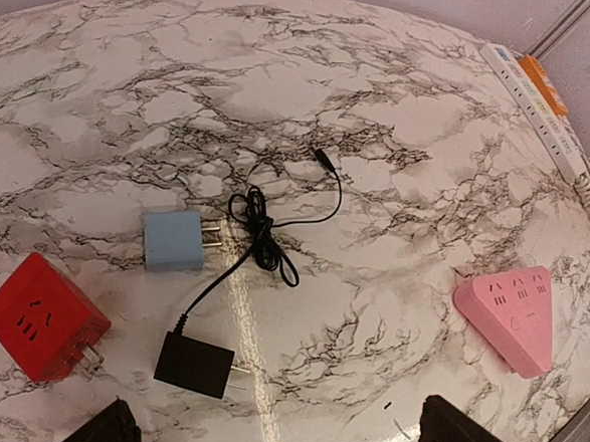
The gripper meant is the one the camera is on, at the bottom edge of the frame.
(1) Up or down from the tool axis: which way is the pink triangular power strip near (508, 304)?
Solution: It's down in the gripper's frame.
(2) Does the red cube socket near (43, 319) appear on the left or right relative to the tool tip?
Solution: For the red cube socket near (43, 319), it's left.
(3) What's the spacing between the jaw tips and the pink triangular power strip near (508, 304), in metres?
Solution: 0.295 m, roughly.
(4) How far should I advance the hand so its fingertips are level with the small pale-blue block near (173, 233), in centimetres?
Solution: 15.6 cm from the fingertips.
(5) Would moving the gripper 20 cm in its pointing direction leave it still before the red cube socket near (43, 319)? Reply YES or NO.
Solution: NO.
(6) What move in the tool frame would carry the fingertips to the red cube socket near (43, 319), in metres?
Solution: You'd move 0.138 m left, 0.022 m down and 0.071 m forward.
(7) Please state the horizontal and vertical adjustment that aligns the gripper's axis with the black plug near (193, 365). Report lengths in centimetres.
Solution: The sideways and vertical offset from the gripper's axis to the black plug near (193, 365) is 5.6 cm left and 7.4 cm down.
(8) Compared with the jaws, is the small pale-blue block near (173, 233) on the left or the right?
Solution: Left, that's it.
